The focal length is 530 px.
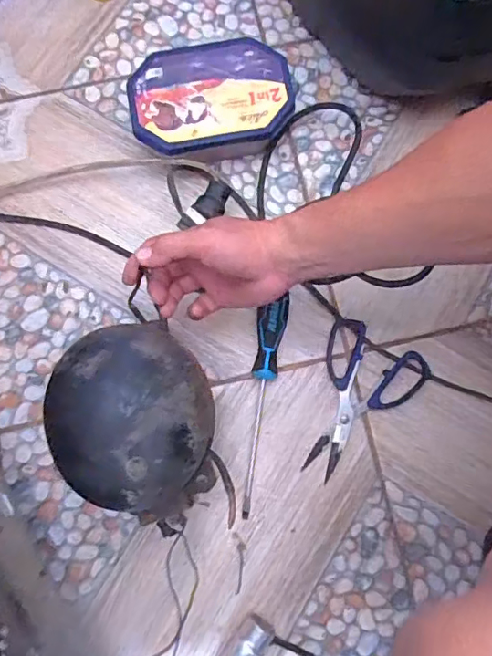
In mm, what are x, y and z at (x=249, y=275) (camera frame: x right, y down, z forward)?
(3, -45, 445)

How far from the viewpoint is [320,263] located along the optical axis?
42.9 centimetres

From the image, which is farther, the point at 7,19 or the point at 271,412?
the point at 7,19

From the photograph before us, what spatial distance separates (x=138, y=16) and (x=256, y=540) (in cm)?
66.3

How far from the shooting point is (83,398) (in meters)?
0.413

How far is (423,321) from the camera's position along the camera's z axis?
61.6 centimetres

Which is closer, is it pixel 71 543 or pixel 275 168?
pixel 71 543

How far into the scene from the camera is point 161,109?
586 mm

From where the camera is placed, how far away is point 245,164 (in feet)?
2.112

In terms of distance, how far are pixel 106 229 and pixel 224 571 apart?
406mm

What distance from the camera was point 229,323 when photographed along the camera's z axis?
0.612 meters

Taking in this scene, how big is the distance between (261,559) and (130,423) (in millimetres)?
249

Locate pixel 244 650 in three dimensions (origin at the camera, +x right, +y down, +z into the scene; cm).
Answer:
(-0.2, 31.5, 51.9)

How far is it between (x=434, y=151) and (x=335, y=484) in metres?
0.368

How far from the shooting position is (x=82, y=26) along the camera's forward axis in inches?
26.48

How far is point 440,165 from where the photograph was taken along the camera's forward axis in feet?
1.110

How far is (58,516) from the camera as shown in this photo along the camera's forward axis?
22.17 inches

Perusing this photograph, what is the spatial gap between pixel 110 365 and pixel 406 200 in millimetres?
254

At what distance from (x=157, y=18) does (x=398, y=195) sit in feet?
1.637

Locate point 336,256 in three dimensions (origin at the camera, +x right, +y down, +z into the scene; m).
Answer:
(0.071, -0.056, 0.414)

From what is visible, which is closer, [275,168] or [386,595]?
[386,595]
